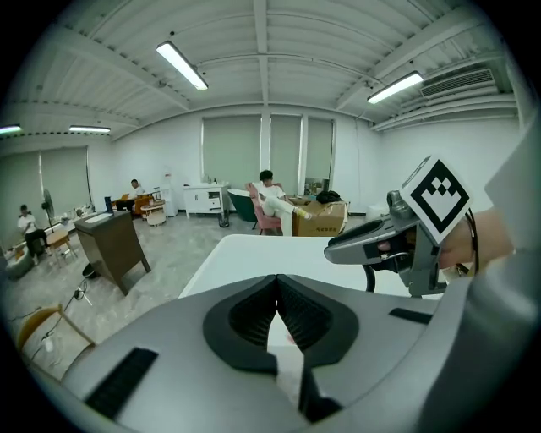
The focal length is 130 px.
<question>What margin of depth does the point at <202, 262> have over the point at <311, 245> (cm)? Digits only.</question>
<answer>56</answer>
<question>How far into the scene is the point at <366, 190>, counting from the camera (cm)? Digits only.</question>
<answer>315</answer>
<question>Between the point at <237, 100> and the point at <202, 262>, what's the distance (cm)? Digits only.</question>
<answer>332</answer>
<question>What's the depth of the point at <215, 134> in this frame (cm)? Digits only.</question>
<answer>276</answer>
